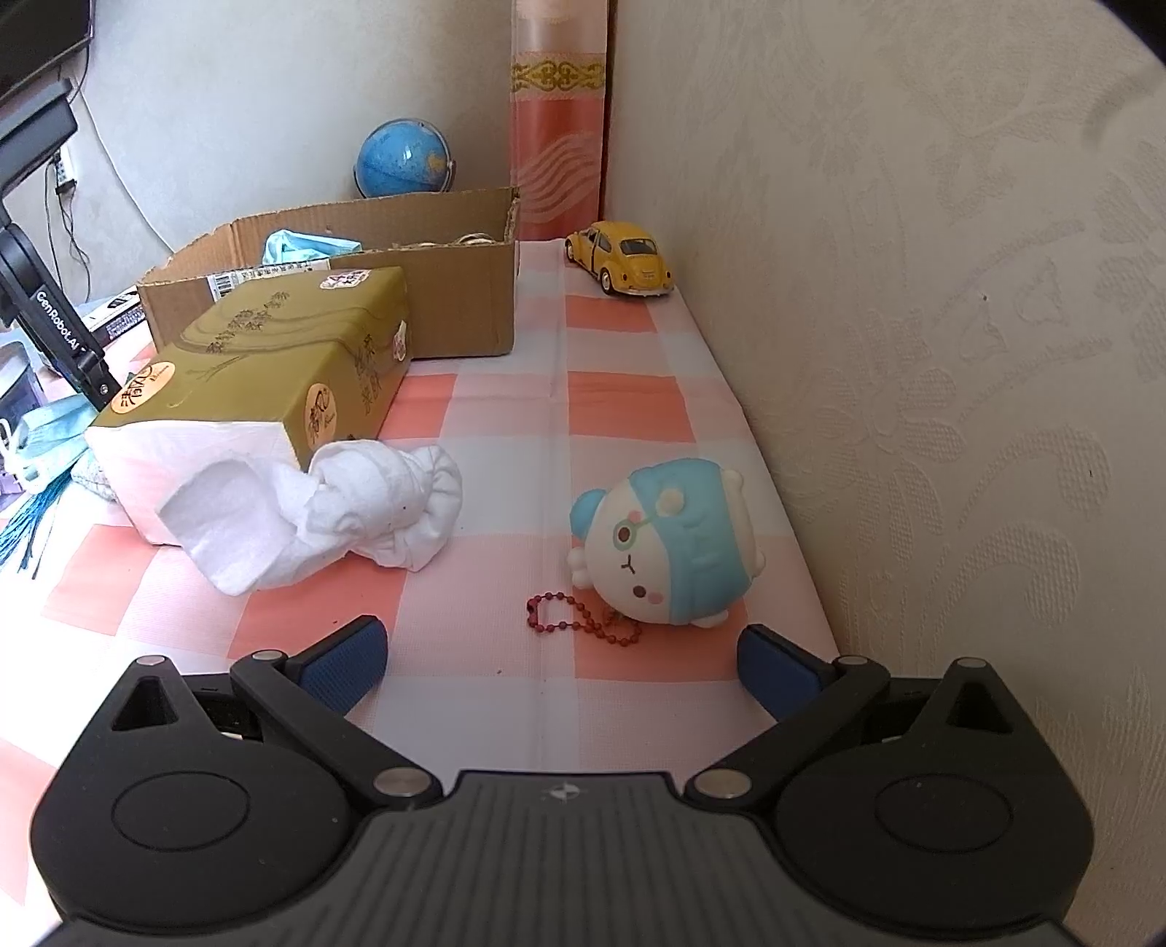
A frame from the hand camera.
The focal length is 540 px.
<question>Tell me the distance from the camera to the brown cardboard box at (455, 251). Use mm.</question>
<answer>237</answer>
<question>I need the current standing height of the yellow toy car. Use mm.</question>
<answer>40</answer>
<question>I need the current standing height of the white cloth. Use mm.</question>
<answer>56</answer>
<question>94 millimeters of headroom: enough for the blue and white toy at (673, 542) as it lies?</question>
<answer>yes</answer>
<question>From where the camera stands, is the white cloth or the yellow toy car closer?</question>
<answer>white cloth</answer>
